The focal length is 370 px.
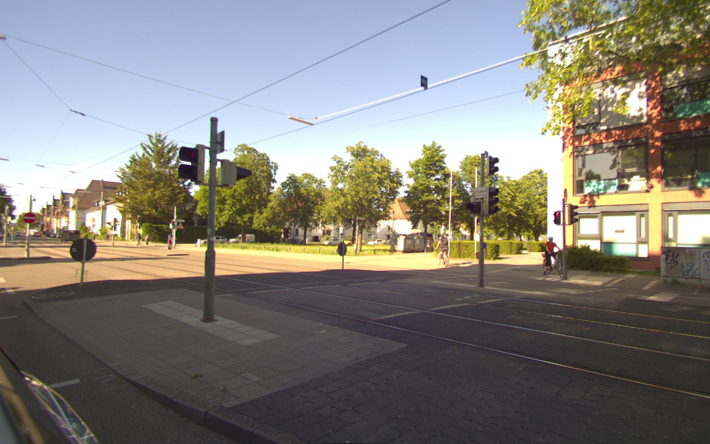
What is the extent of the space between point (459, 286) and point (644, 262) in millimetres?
12717

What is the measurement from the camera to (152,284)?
9973 mm

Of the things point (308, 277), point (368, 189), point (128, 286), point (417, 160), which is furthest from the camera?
point (417, 160)

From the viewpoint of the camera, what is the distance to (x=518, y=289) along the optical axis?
11148 mm

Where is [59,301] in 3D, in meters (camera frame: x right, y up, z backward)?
(-5.95, -1.61, -7.57)

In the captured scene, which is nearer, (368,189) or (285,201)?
(368,189)

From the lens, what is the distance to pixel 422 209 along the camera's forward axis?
35923 mm

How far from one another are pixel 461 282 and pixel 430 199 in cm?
2321

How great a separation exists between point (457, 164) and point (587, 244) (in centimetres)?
2580

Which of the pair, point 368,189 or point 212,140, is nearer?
point 212,140

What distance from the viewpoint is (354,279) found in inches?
483

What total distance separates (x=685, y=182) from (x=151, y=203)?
59.8 metres

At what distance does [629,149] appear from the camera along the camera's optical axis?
68.8ft

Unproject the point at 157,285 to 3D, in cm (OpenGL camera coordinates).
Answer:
(-515, -168, -991)

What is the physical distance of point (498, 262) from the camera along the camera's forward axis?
2323 centimetres

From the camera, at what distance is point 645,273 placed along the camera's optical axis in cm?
1630

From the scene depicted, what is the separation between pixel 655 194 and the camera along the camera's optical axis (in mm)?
17451

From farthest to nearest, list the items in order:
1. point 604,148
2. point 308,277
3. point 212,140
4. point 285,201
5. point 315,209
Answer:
point 315,209 → point 285,201 → point 604,148 → point 308,277 → point 212,140

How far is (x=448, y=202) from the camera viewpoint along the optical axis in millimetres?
36874

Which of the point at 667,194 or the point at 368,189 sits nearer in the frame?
the point at 667,194

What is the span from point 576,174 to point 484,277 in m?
9.25

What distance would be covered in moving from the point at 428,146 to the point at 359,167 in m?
11.0

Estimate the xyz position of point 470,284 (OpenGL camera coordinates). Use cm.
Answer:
(400, -204, -1215)
